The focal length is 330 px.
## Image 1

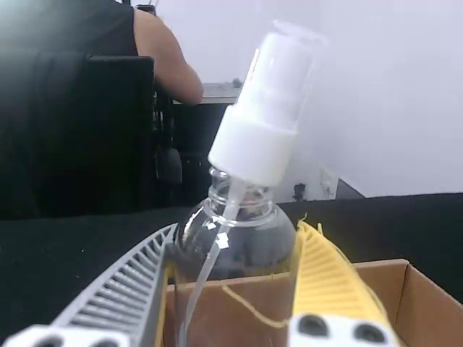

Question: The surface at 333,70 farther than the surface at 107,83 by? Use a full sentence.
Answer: The extra depth of the surface at 333,70 over the surface at 107,83 is 728 mm.

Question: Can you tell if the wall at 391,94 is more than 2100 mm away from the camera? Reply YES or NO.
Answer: NO.

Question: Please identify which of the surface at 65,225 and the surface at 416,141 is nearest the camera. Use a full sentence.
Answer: Out of the surface at 65,225 and the surface at 416,141, closest to the camera is the surface at 65,225.

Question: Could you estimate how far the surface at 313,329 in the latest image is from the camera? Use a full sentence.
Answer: In camera coordinates, the surface at 313,329 in the latest image has a depth of 75 mm.

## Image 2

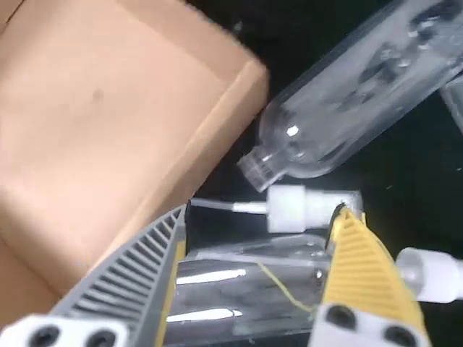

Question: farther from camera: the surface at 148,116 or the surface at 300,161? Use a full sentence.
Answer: Seen from the camera, of the surface at 148,116 and the surface at 300,161 the further one is the surface at 148,116.

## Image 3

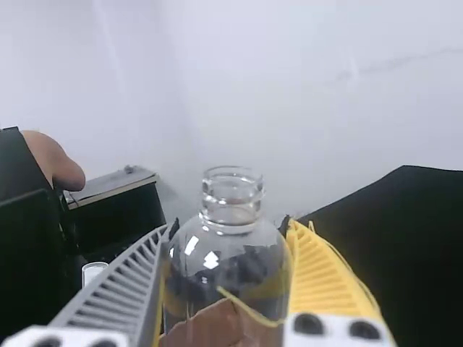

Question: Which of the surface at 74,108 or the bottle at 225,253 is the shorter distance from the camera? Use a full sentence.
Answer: When the surface at 74,108 and the bottle at 225,253 are compared by distance to the camera, the closer is the bottle at 225,253.

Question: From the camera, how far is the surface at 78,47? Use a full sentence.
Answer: The camera's distance to the surface at 78,47 comes out to 1321 mm.

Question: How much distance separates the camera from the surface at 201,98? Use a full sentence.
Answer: The surface at 201,98 is at a depth of 1233 mm.

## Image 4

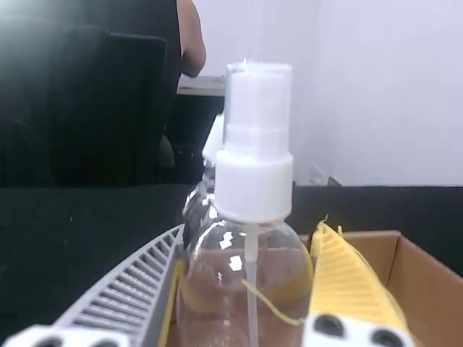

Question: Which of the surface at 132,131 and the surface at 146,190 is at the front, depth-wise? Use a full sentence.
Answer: The nearer to the camera, of the surface at 132,131 and the surface at 146,190, is the surface at 146,190.

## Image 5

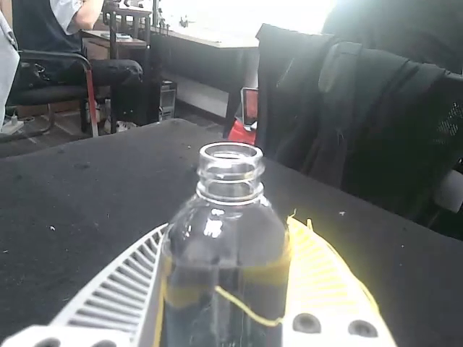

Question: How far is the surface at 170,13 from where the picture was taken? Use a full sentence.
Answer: The surface at 170,13 appears at a camera distance of 2469 mm.

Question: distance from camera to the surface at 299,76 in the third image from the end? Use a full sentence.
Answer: The surface at 299,76 in the third image from the end lies at roughly 922 mm from the camera.

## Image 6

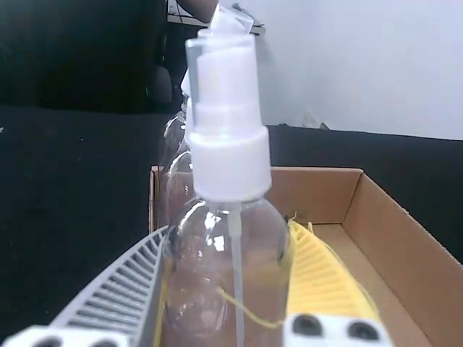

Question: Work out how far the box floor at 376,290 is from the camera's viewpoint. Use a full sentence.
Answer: From where the picture was taken, the box floor at 376,290 is about 224 mm away.

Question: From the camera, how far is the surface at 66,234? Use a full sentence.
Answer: From the viewpoint of this photo, the surface at 66,234 is 230 mm away.

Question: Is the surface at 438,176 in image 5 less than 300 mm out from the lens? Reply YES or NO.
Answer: NO.

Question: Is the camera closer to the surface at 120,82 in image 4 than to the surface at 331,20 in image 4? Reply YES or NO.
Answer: YES.

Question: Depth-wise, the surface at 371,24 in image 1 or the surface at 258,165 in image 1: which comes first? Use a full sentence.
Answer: Between the surface at 371,24 in image 1 and the surface at 258,165 in image 1, the one closer to the camera is the surface at 258,165 in image 1.

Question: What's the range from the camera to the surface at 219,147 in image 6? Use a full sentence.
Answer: The surface at 219,147 in image 6 is at a depth of 94 mm.

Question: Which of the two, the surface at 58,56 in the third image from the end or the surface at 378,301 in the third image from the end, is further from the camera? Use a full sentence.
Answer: Of the surface at 58,56 in the third image from the end and the surface at 378,301 in the third image from the end, the one sitting further away is the surface at 58,56 in the third image from the end.

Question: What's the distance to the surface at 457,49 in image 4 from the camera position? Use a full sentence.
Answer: Along the camera's viewing axis, the surface at 457,49 in image 4 is 781 mm out.

